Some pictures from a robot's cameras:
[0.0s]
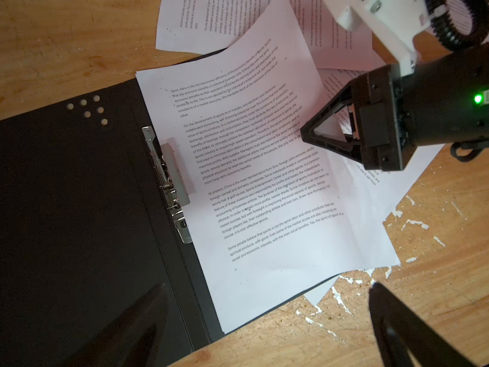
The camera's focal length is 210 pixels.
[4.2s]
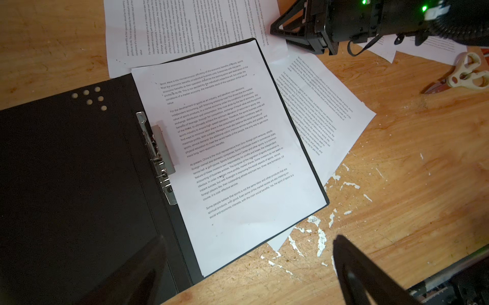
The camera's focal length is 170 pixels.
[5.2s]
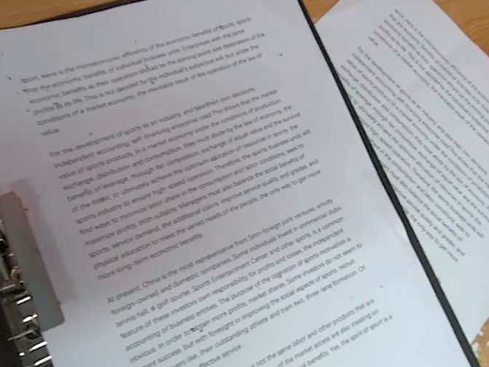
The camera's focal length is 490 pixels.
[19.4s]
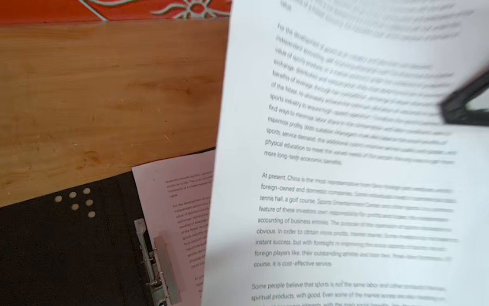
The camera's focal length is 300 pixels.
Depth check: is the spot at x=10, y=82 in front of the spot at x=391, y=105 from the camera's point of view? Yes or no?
No
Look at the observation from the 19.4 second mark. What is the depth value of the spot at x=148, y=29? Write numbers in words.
Fifty-two centimetres
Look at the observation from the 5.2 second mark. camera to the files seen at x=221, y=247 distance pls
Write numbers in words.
Twenty-nine centimetres
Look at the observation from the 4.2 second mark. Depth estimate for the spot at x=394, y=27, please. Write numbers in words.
Twenty-two centimetres
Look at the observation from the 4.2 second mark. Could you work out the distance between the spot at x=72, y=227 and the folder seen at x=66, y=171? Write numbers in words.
Seven centimetres
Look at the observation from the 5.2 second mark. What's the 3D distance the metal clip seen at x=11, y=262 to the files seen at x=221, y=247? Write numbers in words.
Eleven centimetres
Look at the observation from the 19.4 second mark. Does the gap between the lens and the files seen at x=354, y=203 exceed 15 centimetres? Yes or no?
Yes
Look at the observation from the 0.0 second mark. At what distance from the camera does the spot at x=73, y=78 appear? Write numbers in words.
Twenty-seven centimetres
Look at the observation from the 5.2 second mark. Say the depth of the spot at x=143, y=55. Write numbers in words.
Thirty-two centimetres
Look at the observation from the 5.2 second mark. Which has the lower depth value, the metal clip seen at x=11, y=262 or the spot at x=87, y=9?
The metal clip seen at x=11, y=262
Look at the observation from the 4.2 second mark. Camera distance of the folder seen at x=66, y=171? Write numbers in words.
Twenty-three centimetres
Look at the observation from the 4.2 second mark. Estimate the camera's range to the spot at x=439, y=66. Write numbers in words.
Thirty-eight centimetres
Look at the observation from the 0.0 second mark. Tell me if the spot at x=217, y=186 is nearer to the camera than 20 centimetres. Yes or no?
No
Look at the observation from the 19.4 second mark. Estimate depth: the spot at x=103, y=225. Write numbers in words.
Thirty-four centimetres
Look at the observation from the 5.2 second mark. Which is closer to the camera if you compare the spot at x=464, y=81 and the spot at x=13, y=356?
The spot at x=13, y=356
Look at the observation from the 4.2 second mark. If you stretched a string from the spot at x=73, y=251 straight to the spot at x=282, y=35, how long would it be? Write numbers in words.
Forty-four centimetres
